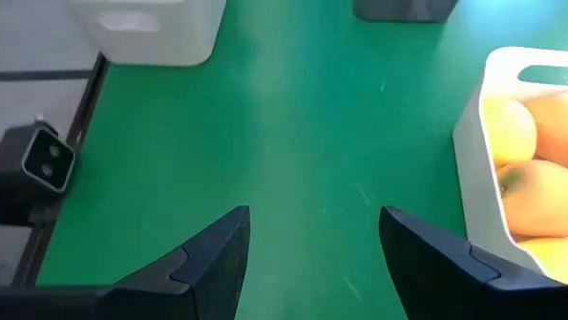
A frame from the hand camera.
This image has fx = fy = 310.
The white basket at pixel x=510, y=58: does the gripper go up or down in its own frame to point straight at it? Up.
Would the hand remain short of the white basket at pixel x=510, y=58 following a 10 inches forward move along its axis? No.
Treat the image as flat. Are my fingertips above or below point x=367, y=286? Above.
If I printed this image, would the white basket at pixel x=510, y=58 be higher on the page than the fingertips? Yes.
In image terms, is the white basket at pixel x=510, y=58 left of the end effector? No.
